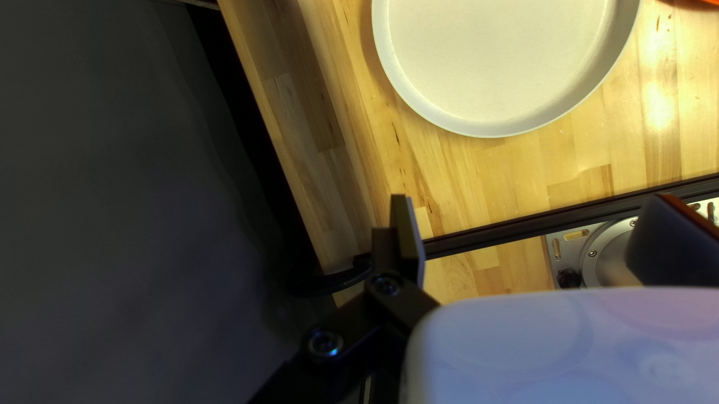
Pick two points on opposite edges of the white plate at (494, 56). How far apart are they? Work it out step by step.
Real size ~ 22.9 cm
Edge pixels: (384, 69), (610, 69)
Size in the image = 610 - 384 = 226 px
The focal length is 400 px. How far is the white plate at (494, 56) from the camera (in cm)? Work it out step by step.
Depth = focal length * real size / size in the image = 400 * 22.9 / 226 = 40.5 cm
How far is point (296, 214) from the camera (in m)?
0.556
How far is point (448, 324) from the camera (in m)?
0.074
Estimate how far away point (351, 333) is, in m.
0.096
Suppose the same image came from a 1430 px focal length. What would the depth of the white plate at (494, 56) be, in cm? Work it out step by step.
Depth = focal length * real size / size in the image = 1430 * 22.9 / 226 = 144.9 cm
